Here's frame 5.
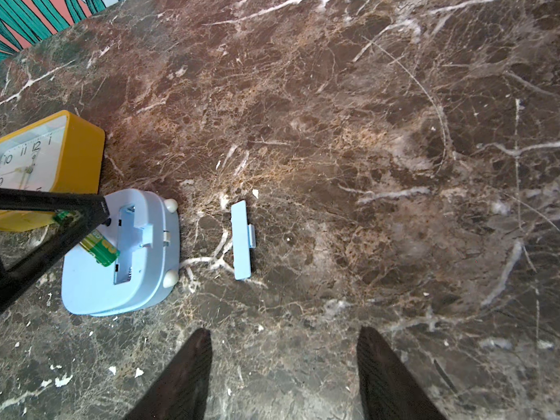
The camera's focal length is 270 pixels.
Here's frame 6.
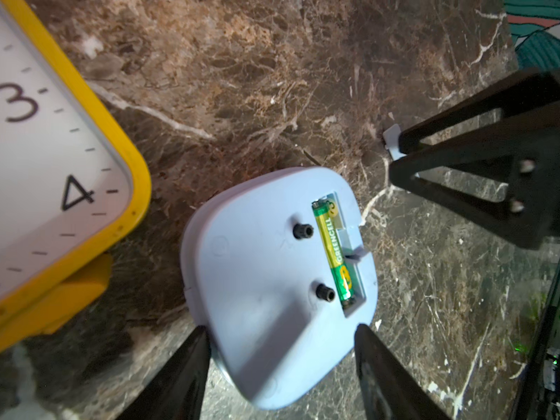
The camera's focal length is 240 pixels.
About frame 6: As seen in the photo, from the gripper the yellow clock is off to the left.
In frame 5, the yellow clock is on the left.
